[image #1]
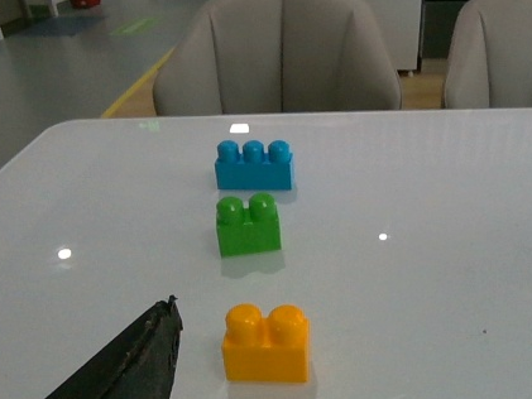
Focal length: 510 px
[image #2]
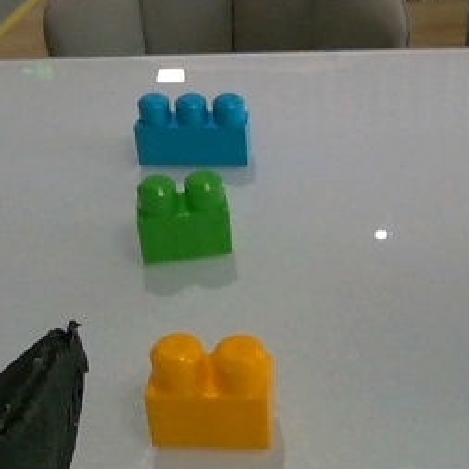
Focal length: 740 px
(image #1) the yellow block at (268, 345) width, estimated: 0.063 metres
